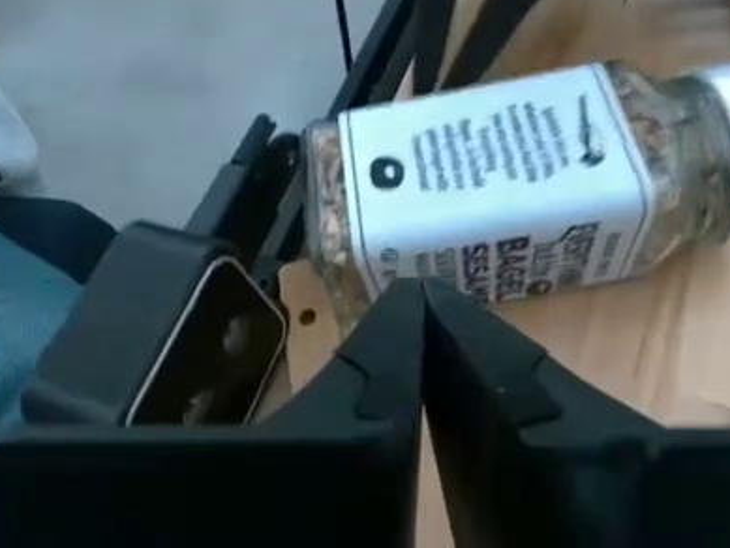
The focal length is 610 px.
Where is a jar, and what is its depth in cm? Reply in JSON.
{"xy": [530, 184], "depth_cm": 12.9}
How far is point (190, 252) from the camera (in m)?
0.120
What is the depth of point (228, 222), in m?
0.137
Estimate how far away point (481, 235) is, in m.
0.128
